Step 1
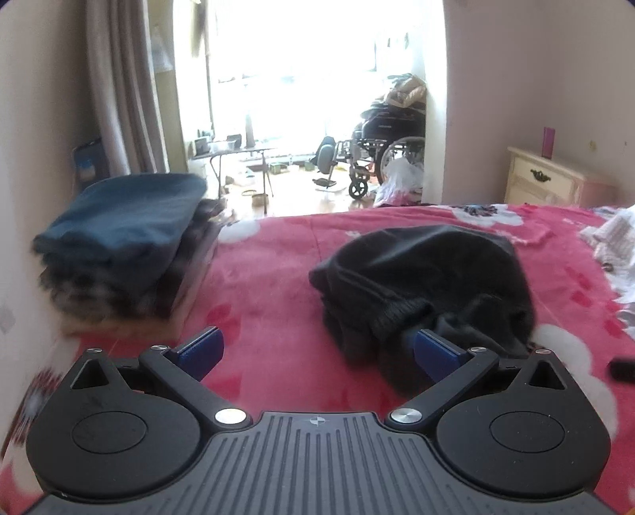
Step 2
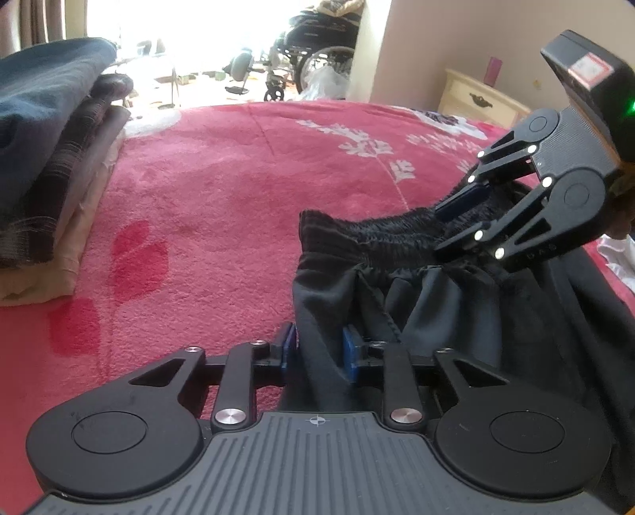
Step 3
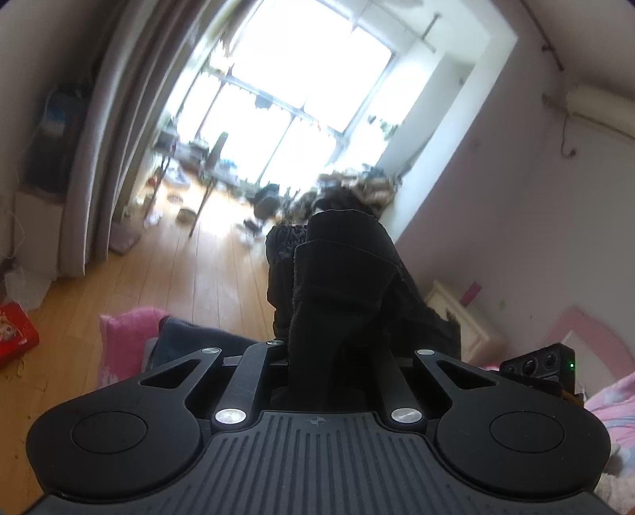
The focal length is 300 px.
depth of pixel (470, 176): 1.506 m
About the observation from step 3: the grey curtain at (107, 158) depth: 0.842 m
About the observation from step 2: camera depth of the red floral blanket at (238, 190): 0.247 m
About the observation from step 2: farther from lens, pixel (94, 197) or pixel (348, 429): Pixel (94, 197)
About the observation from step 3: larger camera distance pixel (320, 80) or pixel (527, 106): Pixel (320, 80)
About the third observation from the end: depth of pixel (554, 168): 0.936 m
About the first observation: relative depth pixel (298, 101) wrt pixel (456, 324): 2.358 m
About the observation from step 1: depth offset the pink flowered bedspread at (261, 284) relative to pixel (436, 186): -1.111 m
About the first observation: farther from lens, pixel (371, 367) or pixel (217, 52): Pixel (217, 52)
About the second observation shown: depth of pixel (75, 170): 0.127 m
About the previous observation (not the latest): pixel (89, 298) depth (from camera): 0.147 m
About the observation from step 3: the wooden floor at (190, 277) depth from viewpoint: 1.366 m
